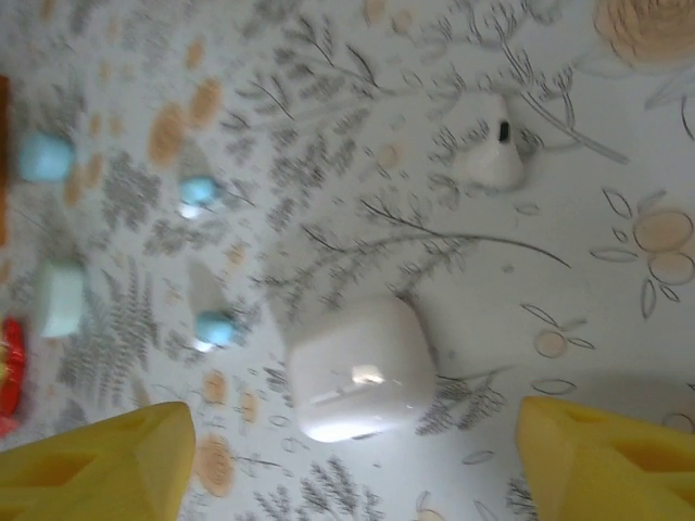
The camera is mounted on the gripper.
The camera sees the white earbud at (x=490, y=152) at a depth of 5 inches.
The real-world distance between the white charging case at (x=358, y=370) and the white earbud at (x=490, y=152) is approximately 3 inches.
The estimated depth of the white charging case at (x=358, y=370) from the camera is 6 inches.
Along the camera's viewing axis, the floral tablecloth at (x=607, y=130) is 5 inches out.
